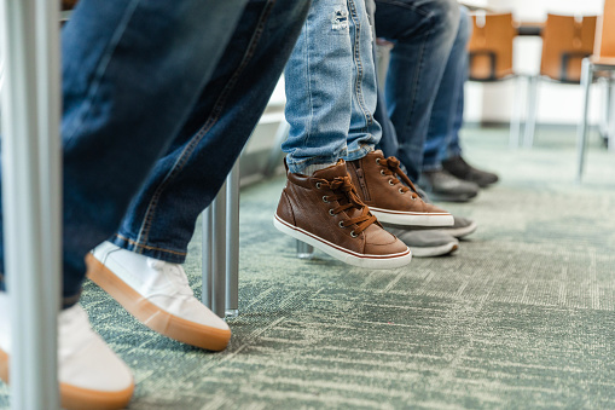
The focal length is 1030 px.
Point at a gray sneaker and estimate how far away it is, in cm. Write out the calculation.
Pixel: (425, 241)
Edge pixels: (384, 227), (458, 247)
Span in the image = √((458 - 384)² + (247 - 227)²) = 77 px
Real span ≈ 14.5 cm
Distance = focal length × real span / span in the image = 1030 × 14.5 / 77 = 194.0 cm
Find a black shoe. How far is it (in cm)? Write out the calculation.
Pixel: (447, 186)
Edge pixels: (419, 178), (477, 194)
Span in the image = √((477 - 419)² + (194 - 178)²) = 60 px
Real span ≈ 15.2 cm
Distance = focal length × real span / span in the image = 1030 × 15.2 / 60 = 260.9 cm
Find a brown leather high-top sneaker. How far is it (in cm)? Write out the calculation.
Pixel: (336, 220)
Edge pixels: (285, 186), (402, 265)
Span in the image = √((402 - 285)² + (265 - 186)²) = 141 px
Real span ≈ 22.1 cm
Distance = focal length × real span / span in the image = 1030 × 22.1 / 141 = 161.4 cm
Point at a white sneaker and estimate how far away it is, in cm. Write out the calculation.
Pixel: (157, 296)
Edge pixels: (92, 250), (227, 344)
Span in the image = √((227 - 92)² + (344 - 250)²) = 165 px
Real span ≈ 21.4 cm
Distance = focal length × real span / span in the image = 1030 × 21.4 / 165 = 133.6 cm
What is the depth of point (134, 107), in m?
1.138
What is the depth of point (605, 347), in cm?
145.4
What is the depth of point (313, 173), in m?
1.622
